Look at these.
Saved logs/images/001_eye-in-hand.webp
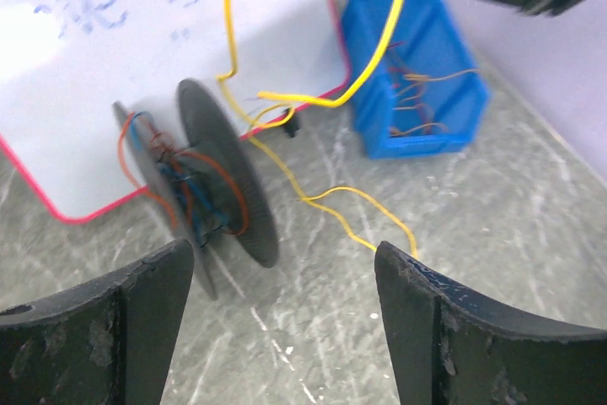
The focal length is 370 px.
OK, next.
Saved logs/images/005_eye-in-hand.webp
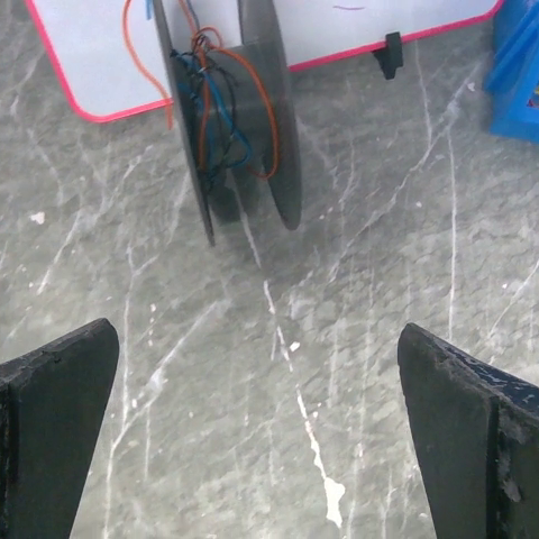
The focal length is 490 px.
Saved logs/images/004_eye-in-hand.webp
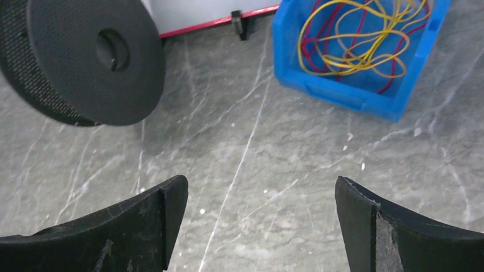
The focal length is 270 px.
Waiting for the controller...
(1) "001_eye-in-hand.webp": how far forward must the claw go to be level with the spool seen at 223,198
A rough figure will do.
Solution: 13 cm.
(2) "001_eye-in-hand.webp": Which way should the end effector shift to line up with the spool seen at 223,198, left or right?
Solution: Left.
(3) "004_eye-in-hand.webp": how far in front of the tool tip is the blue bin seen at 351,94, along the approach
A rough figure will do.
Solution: 16 cm.
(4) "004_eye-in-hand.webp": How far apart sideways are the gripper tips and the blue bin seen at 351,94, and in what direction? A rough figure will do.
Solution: Right by 9 cm.
